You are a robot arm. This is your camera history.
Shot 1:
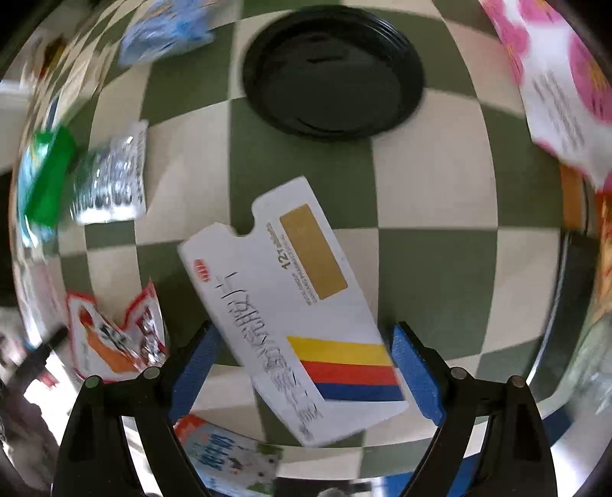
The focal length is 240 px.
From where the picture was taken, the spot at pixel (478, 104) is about 5 cm away.
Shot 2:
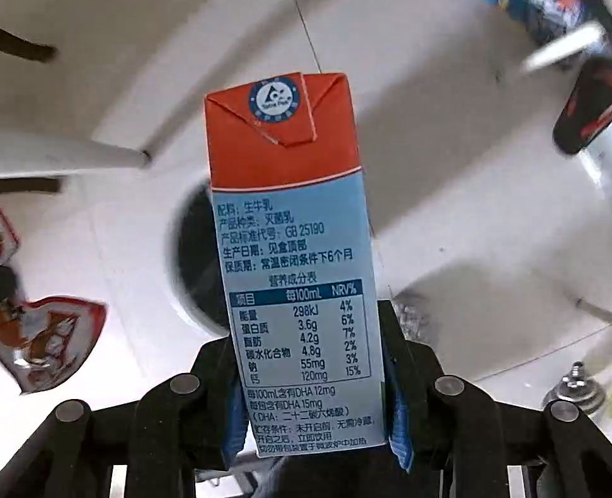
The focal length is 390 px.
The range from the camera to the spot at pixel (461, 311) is 70 cm.
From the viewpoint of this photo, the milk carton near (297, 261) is 9 cm away.
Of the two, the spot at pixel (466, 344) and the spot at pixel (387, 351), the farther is the spot at pixel (466, 344).
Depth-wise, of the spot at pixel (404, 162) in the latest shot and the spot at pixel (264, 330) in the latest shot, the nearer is the spot at pixel (264, 330) in the latest shot.
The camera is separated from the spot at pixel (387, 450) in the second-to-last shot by 7 cm.
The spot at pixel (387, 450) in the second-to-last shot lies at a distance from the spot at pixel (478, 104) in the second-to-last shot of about 14 cm.
